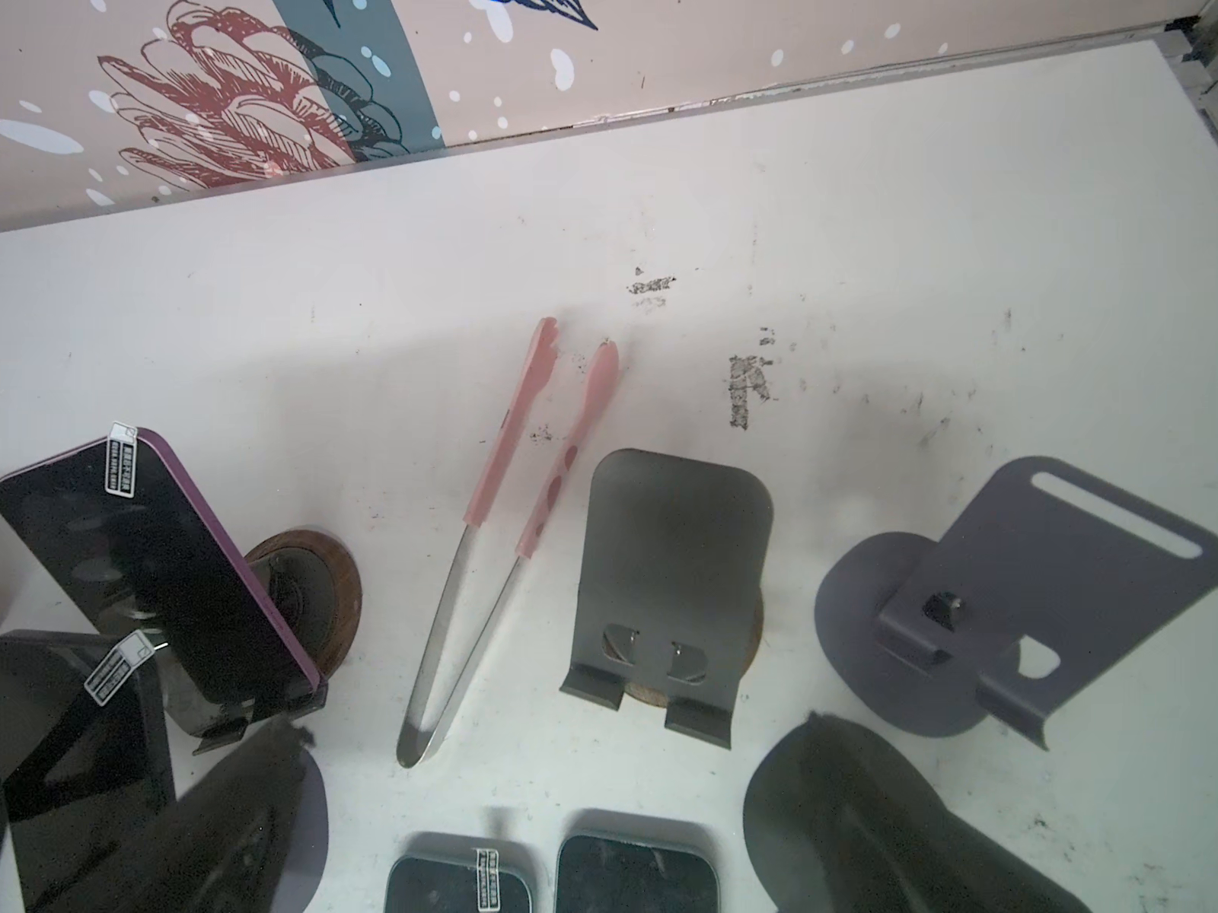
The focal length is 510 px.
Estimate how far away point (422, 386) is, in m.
0.347
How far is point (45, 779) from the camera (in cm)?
19.0
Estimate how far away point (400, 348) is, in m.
0.363
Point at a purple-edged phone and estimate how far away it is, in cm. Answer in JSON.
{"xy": [144, 559], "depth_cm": 22.0}
